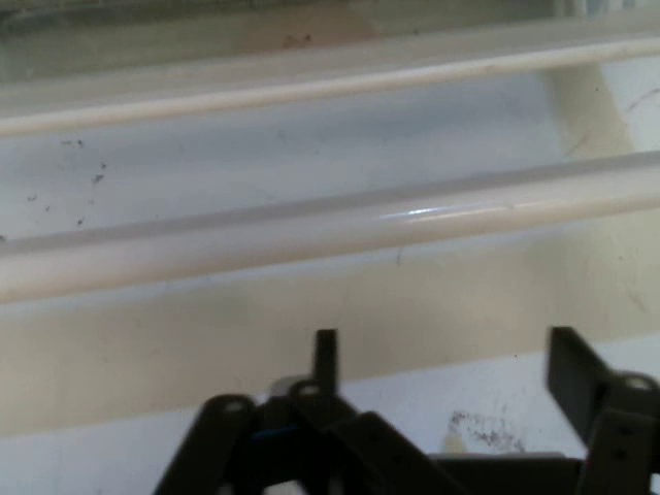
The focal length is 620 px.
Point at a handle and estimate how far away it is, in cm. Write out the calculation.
Position in the image: (310, 235)
Edge pixels: (326, 200), (333, 255)
Size in pixels = √((333 − 326)² + (255 − 200)²) = 55 px
Physical size ≈ 2.0 cm
Distance from the camera = focal length × physical size ÷ size in pixels = 620 × 2.0 ÷ 55 = 22.5 cm
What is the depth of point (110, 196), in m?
0.342
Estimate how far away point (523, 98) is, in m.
0.372
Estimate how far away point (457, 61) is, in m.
0.215
